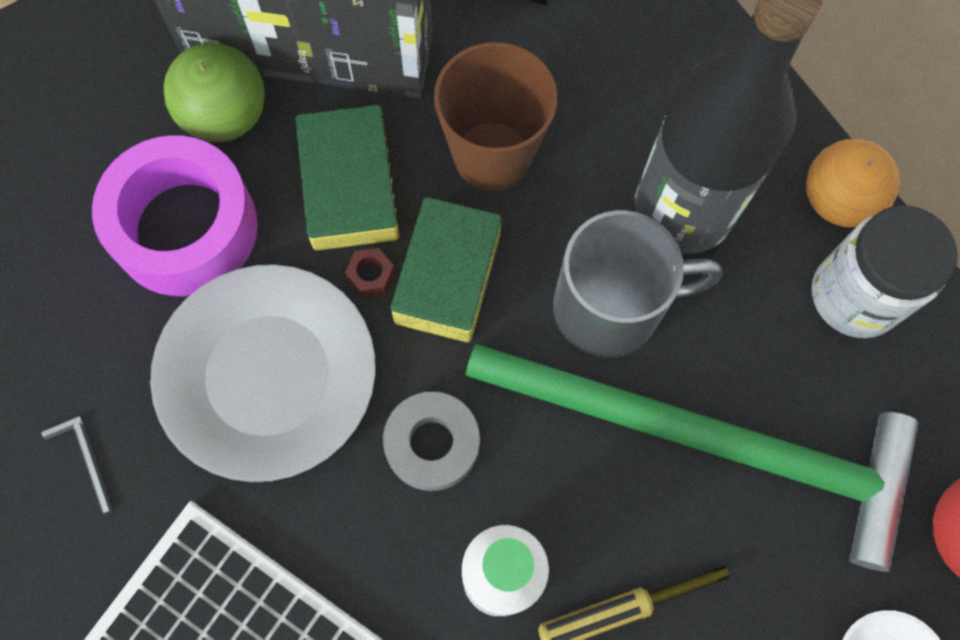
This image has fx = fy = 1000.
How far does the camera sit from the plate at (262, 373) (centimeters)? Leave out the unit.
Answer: 75
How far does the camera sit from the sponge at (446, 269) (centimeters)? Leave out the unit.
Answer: 74
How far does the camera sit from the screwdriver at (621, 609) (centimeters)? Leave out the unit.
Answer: 68
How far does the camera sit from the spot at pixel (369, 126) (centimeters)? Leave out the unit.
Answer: 78
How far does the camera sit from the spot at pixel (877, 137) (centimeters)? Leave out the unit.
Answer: 113
